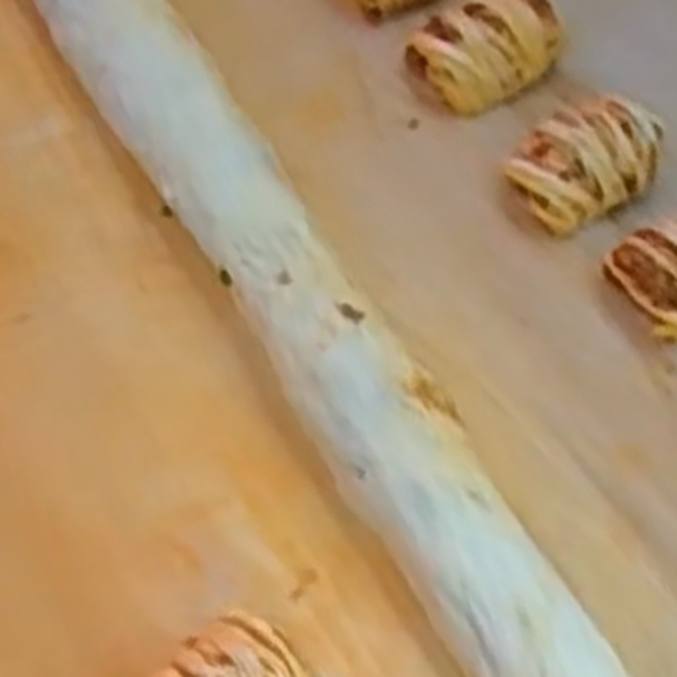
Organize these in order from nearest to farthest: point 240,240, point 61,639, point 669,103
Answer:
point 61,639 < point 240,240 < point 669,103

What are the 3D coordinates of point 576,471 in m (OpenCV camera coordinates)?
(0.109, 0.062, 0.628)

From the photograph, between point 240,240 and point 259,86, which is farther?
point 259,86

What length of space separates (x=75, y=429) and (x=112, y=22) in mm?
212

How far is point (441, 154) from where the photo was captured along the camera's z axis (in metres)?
0.704

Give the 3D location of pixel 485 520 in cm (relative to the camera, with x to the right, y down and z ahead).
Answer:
(6.1, 7.6, 56.6)

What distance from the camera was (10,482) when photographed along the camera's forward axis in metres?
0.601

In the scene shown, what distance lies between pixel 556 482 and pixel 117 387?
0.210 meters

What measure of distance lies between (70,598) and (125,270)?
6.73 inches

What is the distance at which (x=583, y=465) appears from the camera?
62.9cm

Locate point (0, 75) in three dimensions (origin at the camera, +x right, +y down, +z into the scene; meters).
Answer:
(-0.178, -0.138, 0.704)

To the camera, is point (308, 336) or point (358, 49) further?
point (358, 49)

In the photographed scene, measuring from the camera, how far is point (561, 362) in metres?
0.657

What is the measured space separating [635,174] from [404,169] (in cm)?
11.6

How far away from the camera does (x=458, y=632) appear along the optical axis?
56.3 cm

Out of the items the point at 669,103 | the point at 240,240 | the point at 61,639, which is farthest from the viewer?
the point at 669,103

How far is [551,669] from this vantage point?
1.761ft

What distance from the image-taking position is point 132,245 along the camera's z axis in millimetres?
673

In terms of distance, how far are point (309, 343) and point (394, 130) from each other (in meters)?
0.154

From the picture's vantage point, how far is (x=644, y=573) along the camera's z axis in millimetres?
598

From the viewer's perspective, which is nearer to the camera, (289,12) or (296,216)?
(296,216)

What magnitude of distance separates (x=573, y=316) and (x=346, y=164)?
0.141 metres

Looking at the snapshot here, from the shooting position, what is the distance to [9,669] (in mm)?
567
